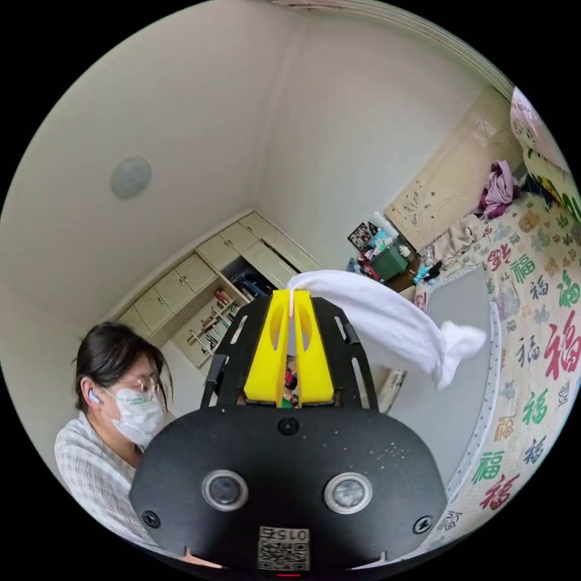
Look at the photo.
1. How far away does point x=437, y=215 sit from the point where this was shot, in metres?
1.251
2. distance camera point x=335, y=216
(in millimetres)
2221
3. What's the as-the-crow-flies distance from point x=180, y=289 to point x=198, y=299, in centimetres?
33.8
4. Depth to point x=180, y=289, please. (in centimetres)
231.8
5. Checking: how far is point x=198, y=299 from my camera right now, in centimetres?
250.7
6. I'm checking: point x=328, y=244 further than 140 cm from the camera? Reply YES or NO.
YES
